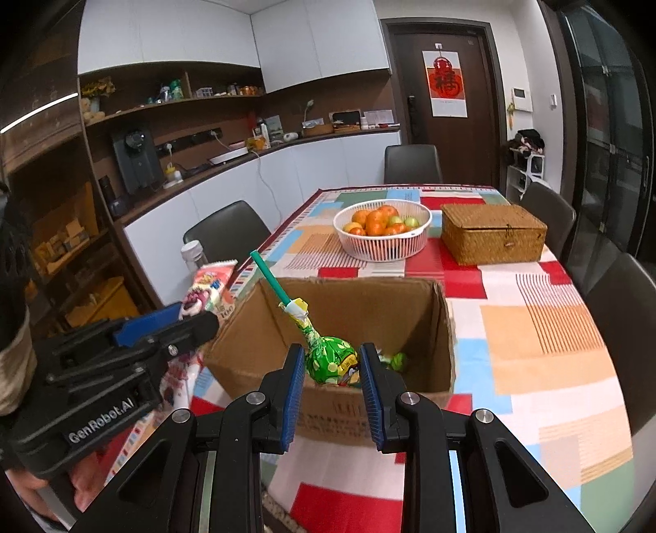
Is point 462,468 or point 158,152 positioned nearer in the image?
point 462,468

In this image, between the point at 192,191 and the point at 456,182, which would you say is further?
the point at 456,182

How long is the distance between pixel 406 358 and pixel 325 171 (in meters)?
1.943

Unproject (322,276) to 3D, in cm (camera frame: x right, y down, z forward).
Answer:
(-2.2, -1.4, 58.0)

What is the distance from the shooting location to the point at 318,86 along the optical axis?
1737mm

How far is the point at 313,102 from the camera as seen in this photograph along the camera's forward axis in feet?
6.057

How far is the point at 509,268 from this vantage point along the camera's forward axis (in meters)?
0.478

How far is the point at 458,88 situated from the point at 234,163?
2.012m

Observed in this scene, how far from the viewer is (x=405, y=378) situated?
0.322 meters

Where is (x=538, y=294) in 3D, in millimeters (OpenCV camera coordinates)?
(428, 25, 395)

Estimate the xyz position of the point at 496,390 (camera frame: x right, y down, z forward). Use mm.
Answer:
(232, 152, 278)

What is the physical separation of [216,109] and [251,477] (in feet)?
7.362

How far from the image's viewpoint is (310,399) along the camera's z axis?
198 mm

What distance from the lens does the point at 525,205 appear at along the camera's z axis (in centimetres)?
71.4

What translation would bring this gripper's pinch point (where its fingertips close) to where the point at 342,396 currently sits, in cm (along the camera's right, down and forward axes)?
(0.7, 5.1, 5.1)

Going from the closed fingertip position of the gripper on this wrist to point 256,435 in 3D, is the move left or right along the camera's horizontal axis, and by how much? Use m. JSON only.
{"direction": "left", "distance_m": 0.024}

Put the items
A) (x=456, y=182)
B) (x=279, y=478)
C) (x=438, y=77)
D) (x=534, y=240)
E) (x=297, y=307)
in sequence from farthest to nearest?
(x=456, y=182)
(x=438, y=77)
(x=534, y=240)
(x=279, y=478)
(x=297, y=307)

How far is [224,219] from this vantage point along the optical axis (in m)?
0.937

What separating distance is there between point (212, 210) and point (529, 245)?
1332mm

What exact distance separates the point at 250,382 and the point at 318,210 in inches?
33.48

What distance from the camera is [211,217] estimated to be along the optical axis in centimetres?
89.9

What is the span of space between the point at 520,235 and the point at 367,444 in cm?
52.9

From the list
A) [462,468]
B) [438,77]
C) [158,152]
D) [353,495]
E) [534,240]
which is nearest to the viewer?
[462,468]

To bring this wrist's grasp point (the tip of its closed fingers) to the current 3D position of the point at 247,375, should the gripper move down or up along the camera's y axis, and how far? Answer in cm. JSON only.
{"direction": "down", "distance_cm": 4.5}

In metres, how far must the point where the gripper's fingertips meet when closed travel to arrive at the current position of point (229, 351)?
0.184

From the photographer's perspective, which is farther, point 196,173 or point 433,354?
point 196,173

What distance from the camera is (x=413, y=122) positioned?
189.2 cm
